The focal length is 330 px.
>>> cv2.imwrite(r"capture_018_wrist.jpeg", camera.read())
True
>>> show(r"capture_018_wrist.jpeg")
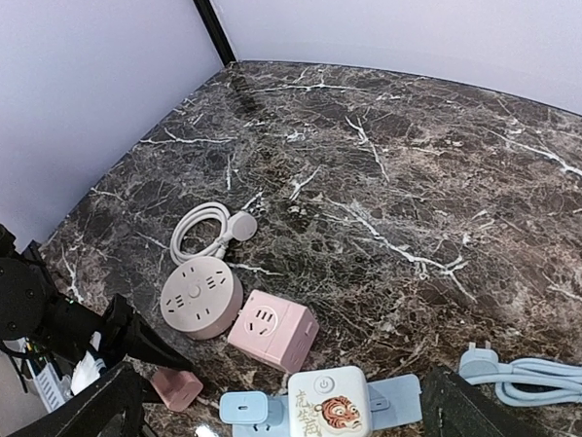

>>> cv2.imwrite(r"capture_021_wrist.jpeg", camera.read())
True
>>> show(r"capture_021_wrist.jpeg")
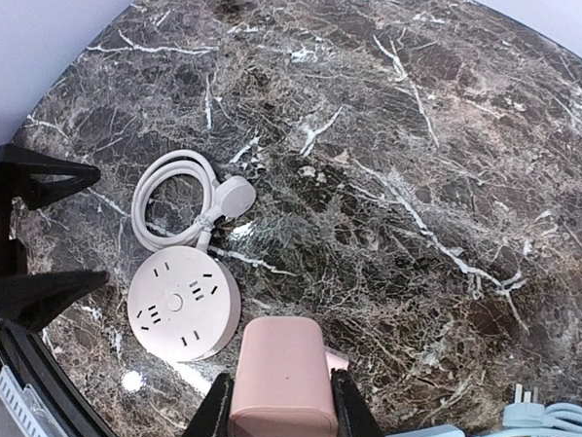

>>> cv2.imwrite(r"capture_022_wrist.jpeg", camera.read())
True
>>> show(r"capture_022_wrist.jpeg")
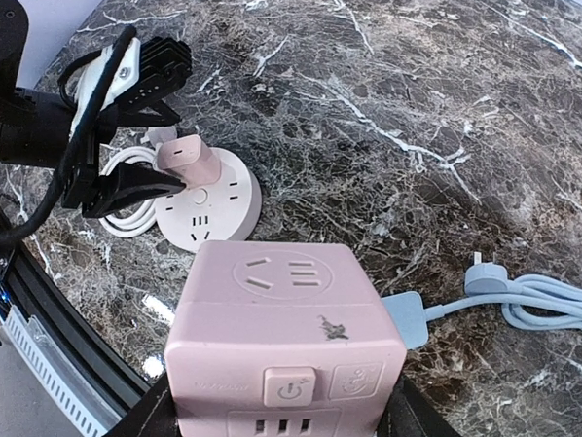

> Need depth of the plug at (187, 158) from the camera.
26.0 cm
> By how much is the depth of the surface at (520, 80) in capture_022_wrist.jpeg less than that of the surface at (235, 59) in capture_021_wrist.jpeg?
9.4 cm
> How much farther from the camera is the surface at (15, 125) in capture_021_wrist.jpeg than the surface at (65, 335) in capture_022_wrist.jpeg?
12.0 cm
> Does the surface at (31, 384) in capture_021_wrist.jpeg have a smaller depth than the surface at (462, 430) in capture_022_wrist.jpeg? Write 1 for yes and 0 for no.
0
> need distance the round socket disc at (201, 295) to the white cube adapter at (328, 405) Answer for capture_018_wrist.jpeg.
21.1 cm
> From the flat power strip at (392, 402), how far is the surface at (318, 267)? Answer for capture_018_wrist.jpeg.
17.9 cm
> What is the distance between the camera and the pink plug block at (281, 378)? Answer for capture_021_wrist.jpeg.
8.1 cm
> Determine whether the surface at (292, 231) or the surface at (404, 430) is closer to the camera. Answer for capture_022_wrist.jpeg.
the surface at (404, 430)
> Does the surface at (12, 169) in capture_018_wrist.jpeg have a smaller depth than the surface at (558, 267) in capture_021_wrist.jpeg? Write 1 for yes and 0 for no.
0
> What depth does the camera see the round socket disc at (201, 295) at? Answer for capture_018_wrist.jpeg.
37.0 cm
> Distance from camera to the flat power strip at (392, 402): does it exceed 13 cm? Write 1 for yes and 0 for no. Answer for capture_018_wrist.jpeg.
1
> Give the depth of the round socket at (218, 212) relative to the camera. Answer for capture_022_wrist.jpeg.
28.8 cm
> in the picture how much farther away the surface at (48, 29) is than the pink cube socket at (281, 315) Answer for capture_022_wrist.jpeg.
39.3 cm
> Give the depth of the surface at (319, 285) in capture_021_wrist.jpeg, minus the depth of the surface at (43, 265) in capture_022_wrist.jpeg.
-7.9 cm
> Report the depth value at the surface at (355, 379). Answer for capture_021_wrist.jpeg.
24.9 cm
